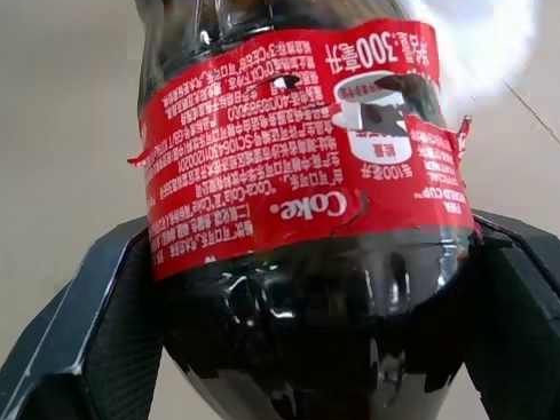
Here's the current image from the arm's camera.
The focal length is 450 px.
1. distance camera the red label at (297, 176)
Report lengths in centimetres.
6
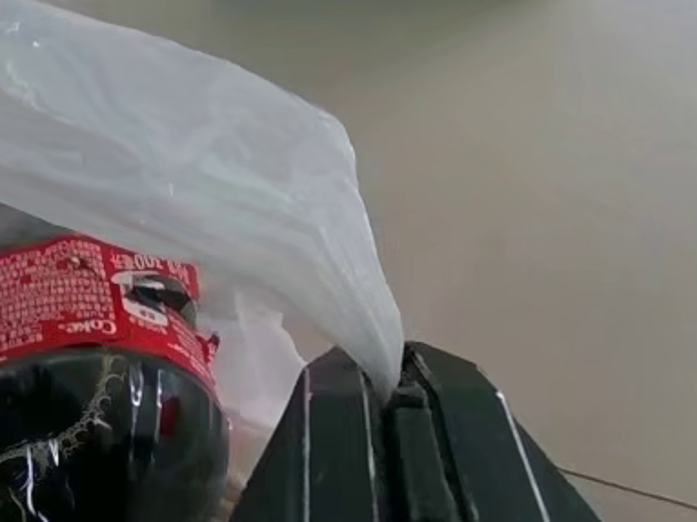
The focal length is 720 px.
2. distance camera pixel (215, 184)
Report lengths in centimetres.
11
